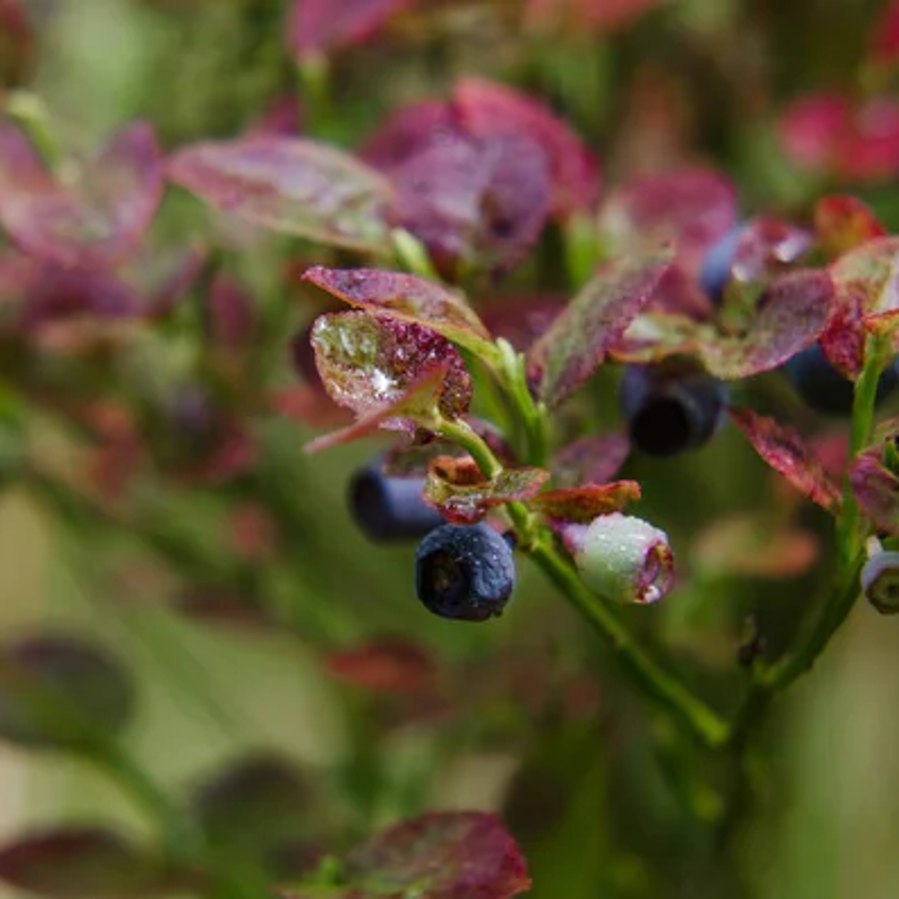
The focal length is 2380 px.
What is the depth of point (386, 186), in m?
0.193
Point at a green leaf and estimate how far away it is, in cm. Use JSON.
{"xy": [594, 324], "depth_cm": 17.2}
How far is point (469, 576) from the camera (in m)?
0.165
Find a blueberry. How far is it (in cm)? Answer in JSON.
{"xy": [838, 386], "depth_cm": 18.7}
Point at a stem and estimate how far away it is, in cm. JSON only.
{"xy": [594, 605], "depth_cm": 17.6}
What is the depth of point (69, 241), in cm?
20.5
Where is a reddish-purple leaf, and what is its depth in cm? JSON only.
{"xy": [290, 189], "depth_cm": 19.0}
